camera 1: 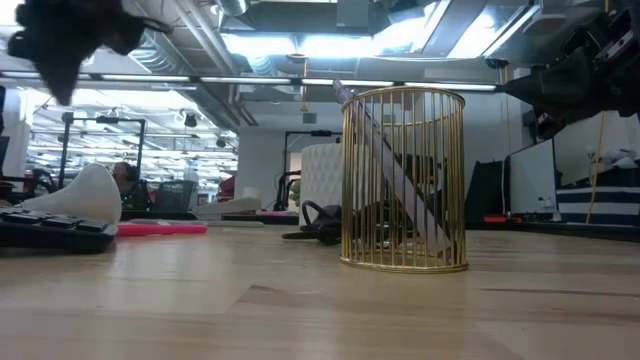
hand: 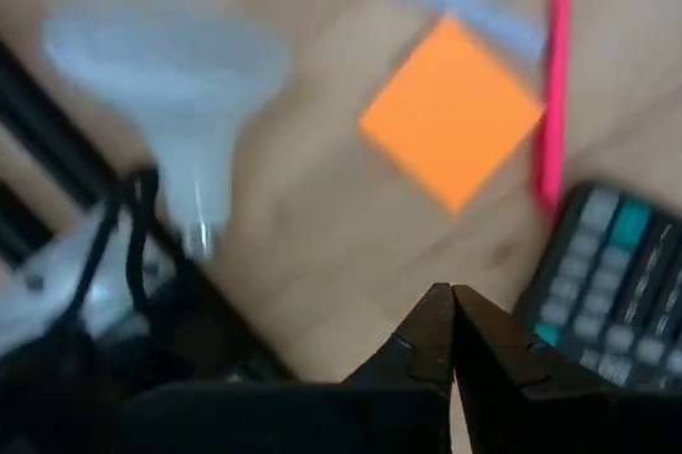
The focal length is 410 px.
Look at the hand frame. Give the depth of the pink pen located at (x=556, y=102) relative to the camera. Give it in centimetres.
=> 22.2 cm.
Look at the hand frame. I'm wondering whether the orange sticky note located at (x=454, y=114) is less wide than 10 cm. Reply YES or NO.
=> YES.
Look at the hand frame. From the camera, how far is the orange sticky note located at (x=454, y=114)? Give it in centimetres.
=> 22.1 cm.
